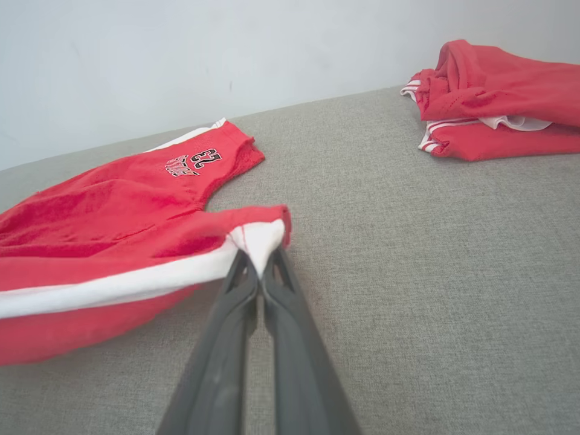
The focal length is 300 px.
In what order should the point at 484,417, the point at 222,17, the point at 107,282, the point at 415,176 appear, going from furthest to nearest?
the point at 222,17 > the point at 415,176 > the point at 484,417 > the point at 107,282

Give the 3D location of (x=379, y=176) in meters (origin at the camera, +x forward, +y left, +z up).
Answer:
(0.272, -0.080, 0.036)

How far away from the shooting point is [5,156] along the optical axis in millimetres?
701

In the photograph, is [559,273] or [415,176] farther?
[415,176]

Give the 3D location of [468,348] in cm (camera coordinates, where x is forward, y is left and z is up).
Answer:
(17.1, -10.0, -7.4)

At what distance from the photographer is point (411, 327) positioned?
0.599 ft

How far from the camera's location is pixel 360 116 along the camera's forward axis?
1.186 feet

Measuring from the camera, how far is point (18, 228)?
26.0 centimetres

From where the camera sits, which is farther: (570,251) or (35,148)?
(35,148)

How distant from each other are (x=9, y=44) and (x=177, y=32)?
344 mm

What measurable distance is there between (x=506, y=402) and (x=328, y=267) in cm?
11.9

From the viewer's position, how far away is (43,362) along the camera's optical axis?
8.15 inches

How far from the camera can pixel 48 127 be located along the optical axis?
63.9 cm

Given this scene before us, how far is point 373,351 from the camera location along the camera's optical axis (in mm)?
178

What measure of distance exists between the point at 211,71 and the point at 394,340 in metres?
0.552

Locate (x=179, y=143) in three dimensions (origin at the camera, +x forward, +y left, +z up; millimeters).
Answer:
(354, 135, 90)

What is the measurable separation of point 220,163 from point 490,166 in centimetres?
24.8

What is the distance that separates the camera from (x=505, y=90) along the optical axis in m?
0.270

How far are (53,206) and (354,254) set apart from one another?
11.04 inches

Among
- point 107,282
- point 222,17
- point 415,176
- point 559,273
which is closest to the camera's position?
point 107,282

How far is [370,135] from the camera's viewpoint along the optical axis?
1.060 feet

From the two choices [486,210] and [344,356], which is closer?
[344,356]
